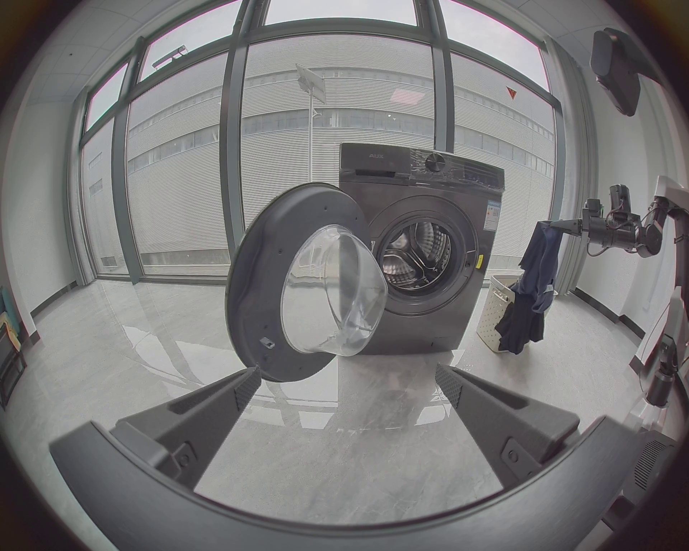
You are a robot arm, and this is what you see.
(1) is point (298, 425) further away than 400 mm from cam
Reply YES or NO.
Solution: YES
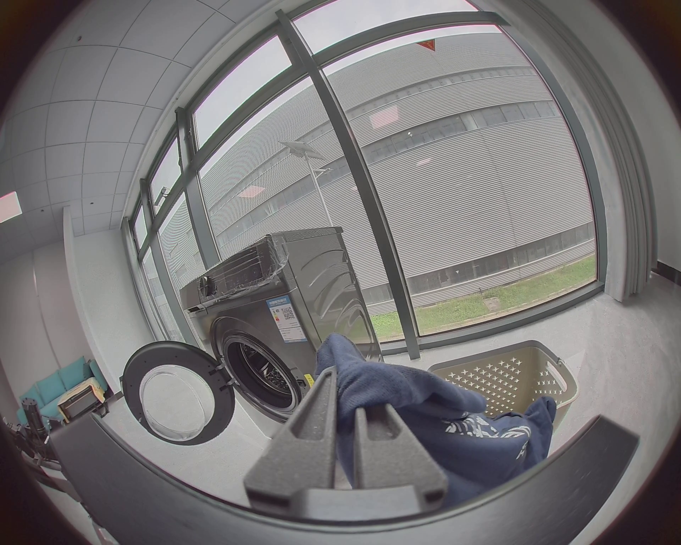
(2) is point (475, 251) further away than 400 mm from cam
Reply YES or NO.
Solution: YES
